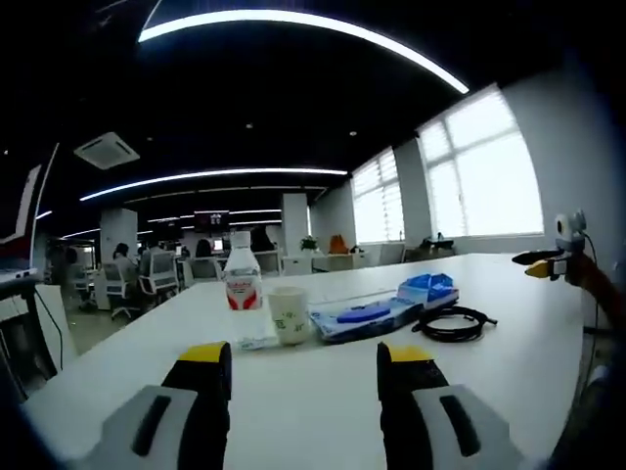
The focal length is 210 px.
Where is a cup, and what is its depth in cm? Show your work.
Pixel: (288, 301)
Opposite edges: (272, 317), (308, 313)
Apparent span = sqrt((308 - 272)^2 + (317 - 313)^2) = 36 px
True span: about 5.7 cm
Depth = focal length * true span / apparent span = 210 * 5.7 / 36 = 33.2 cm
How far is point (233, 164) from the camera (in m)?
3.890
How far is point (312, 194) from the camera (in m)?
5.825
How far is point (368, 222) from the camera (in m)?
4.353
